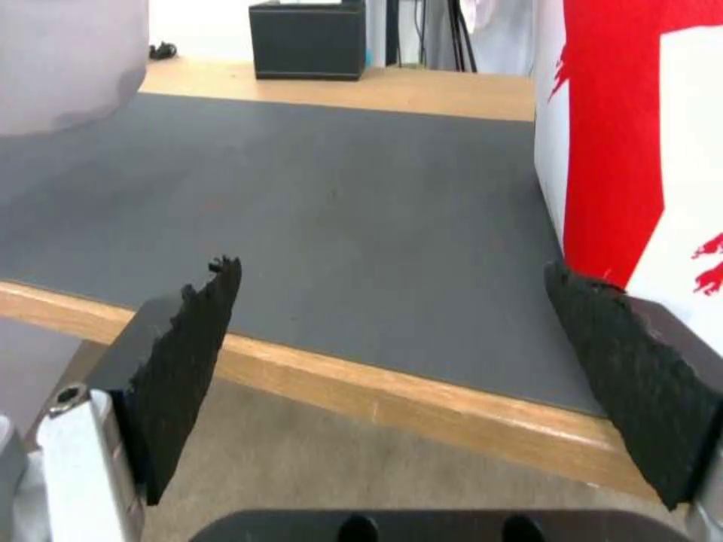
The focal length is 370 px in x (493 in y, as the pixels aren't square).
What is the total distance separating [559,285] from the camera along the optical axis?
0.118 metres

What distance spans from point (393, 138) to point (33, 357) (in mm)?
1294

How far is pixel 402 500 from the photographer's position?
94.1 cm

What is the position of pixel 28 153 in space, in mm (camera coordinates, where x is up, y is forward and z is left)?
(105, 447, 406)

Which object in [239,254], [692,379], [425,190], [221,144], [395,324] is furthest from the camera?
[221,144]

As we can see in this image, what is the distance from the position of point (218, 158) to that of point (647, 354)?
440 mm

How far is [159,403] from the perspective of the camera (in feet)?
0.263

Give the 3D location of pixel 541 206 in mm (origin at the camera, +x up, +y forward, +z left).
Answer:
(44, 341, -167)

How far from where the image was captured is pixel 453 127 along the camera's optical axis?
0.499 m

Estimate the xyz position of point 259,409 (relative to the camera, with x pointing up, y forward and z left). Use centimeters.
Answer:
(-32.4, 113.1, 31.6)

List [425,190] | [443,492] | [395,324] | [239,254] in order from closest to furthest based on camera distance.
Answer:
1. [395,324]
2. [239,254]
3. [425,190]
4. [443,492]

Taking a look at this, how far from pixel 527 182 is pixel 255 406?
0.991 metres

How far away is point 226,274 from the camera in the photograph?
11.9cm

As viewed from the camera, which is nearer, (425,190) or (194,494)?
(425,190)

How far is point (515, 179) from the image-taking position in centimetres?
38.6

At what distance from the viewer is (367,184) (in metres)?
0.388

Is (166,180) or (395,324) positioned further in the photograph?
(166,180)

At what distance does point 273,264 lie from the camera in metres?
0.293

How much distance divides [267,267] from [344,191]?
120mm

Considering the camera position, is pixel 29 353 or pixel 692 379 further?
pixel 29 353

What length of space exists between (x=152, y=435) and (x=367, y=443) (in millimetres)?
1035

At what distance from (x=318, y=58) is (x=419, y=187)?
402 mm

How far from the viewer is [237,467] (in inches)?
39.50
